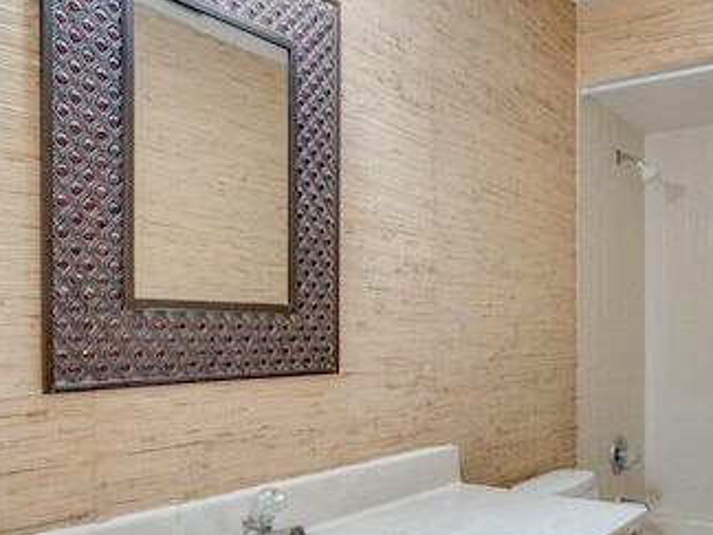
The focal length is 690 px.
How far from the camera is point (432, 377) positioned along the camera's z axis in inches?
69.4

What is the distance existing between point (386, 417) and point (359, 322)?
0.78ft

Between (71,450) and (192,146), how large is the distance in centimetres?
56

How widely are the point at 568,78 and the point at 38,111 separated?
1876 mm

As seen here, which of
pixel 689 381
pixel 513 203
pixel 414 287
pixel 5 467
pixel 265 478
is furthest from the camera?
pixel 689 381

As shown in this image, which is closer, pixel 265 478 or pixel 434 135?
pixel 265 478

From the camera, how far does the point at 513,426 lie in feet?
6.60

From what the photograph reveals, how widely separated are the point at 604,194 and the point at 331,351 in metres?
1.61

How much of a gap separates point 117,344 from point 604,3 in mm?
2122

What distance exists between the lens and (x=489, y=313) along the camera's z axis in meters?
1.97

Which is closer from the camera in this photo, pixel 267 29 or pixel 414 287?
pixel 267 29

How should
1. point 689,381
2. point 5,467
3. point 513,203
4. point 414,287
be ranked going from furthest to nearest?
point 689,381 → point 513,203 → point 414,287 → point 5,467

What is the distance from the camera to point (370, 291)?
163 cm

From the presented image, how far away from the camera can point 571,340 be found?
236 centimetres

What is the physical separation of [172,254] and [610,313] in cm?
194

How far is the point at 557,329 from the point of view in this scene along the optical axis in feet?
7.48

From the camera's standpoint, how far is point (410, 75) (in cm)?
180

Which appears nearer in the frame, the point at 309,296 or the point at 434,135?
the point at 309,296

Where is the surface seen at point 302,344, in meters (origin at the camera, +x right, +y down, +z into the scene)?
(-0.10, 0.16, 1.46)

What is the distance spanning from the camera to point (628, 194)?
9.39 feet

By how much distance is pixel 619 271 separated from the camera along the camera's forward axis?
2.74 metres

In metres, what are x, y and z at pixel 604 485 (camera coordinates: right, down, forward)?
(0.94, 0.83, 2.43)

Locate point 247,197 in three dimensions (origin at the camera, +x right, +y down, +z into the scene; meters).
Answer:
(-0.20, -0.13, 1.41)
